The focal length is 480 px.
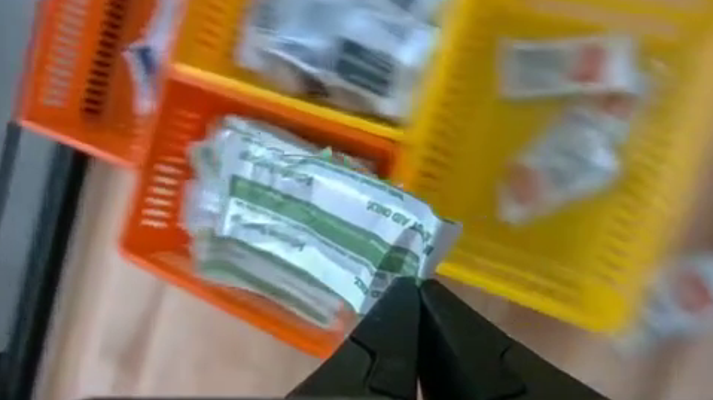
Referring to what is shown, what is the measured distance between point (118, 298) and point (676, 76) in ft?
1.258

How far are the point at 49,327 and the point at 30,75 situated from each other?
0.197 meters

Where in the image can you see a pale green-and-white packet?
[316, 229]

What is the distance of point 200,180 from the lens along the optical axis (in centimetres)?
29.8

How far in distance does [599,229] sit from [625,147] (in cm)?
4.4

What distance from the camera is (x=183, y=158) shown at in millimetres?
302

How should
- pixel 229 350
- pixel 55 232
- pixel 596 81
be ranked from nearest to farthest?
pixel 596 81, pixel 229 350, pixel 55 232

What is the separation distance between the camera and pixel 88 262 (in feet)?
1.223

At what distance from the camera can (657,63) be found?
0.236 meters

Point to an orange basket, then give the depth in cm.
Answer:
(162,177), 29.6 cm

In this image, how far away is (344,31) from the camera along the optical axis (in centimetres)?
25.1

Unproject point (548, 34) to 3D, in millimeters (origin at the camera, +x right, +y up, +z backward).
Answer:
(102, 87, -256)

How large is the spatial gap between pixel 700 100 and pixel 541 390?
186mm

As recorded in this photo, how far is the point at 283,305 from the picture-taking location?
266mm

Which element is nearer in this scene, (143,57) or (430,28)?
(430,28)

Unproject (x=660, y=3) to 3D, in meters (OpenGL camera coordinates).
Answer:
(0.134, 0.087, -0.212)

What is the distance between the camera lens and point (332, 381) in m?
0.061

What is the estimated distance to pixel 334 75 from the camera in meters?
0.253

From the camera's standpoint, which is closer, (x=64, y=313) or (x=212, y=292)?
(x=212, y=292)

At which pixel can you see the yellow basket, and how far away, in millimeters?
(591, 133), 246 millimeters
